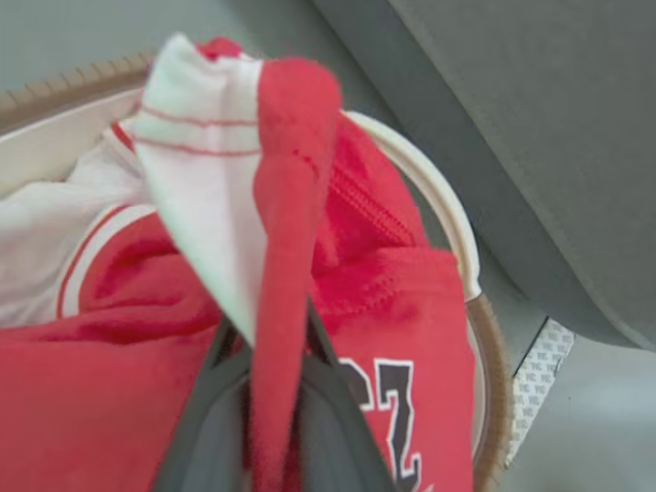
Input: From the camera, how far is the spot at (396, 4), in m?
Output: 0.338 m
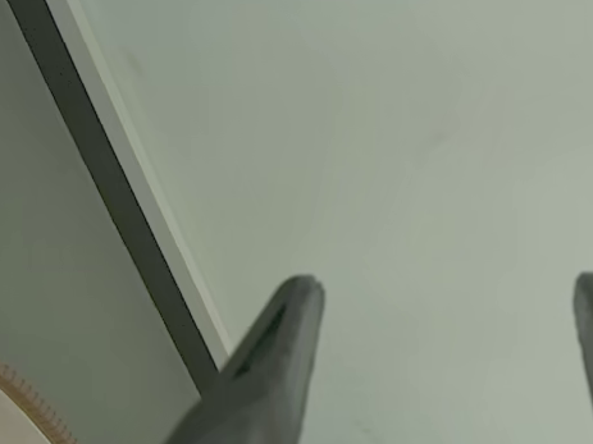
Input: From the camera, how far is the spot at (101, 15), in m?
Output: 0.656 m
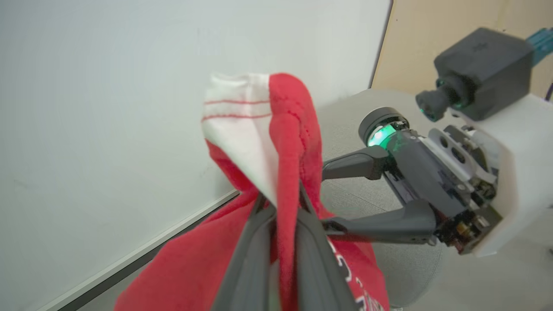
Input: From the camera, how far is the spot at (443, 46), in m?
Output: 1.291 m
